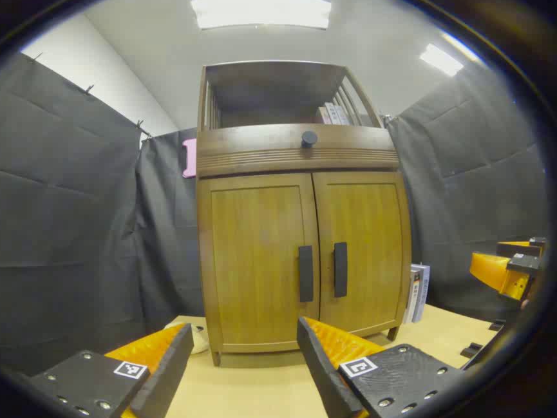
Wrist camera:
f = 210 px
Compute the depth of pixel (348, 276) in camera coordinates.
~310 mm

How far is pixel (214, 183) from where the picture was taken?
~299 mm

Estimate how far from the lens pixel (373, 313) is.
~307 mm

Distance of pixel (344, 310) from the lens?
~301 mm

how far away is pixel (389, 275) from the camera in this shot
~321 mm

